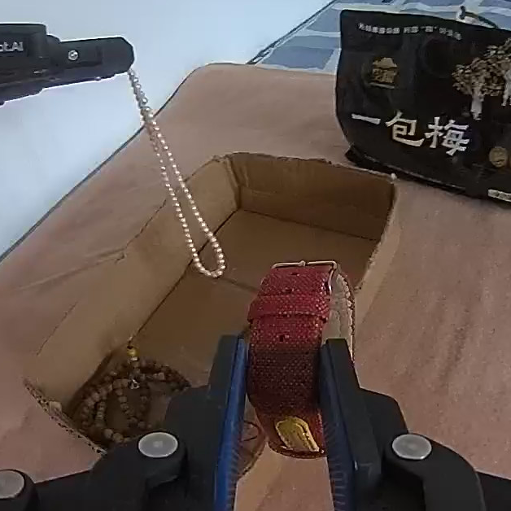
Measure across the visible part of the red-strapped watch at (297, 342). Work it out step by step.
Actual span ≈ 5.3 cm
Endpoints: (288, 456), (305, 263)
Span in the image = sqrt((305 - 288)^2 + (456 - 263)^2) = 194 px
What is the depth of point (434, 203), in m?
0.423
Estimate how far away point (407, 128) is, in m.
0.422
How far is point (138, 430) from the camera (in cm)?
29.8
